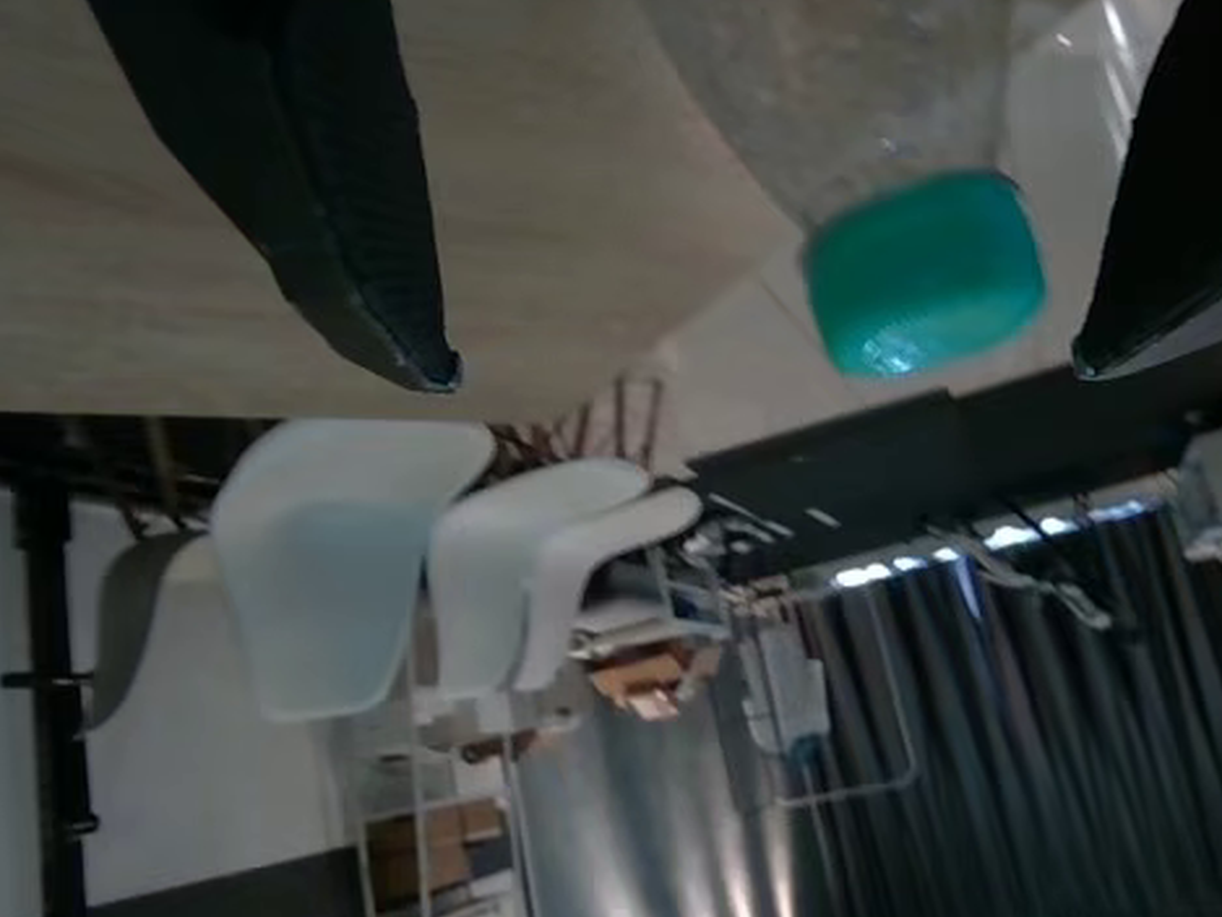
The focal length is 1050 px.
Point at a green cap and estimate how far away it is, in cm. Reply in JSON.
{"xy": [923, 277], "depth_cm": 9.9}
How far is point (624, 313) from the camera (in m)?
0.589
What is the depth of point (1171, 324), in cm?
9.9
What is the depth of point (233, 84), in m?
0.066
